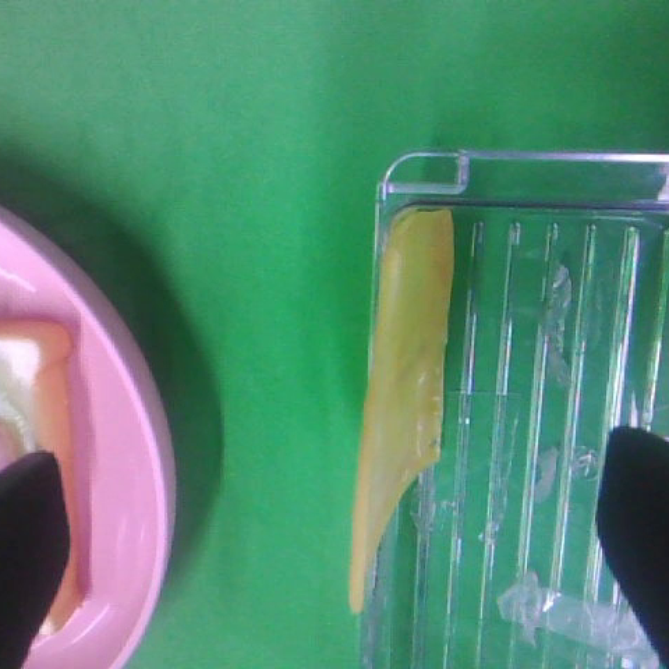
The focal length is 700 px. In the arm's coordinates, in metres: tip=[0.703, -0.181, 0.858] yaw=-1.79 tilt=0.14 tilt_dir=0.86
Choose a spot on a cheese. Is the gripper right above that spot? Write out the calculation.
Cheese: at (403, 377)
Going straight down, the gripper lands at: (355, 302)
Error right in the picture ≈ 0.015 m
Error up in the picture ≈ -0.007 m
Picture right, in the arm's axes = (cos(yaw), sin(yaw)) = (cos(-1.79), sin(-1.79)) = (-0.217, -0.976)
Picture up, in the arm's axes = (-sin(yaw), cos(yaw)) = (0.976, -0.217)
Move = error right × picture right + error up × picture up = 0.015 × (-0.217, -0.976) + (-0.007) × (0.976, -0.217) = (-0.010, -0.013) m
Goal = tip + move = (0.703, -0.181) + (-0.010, -0.013) = (0.693, -0.194) m
Distance to move = √((-0.010)² + (-0.013)²) = 0.016 m
Lined up (within 0.02 m)? 0.016 < 0.02, so yes
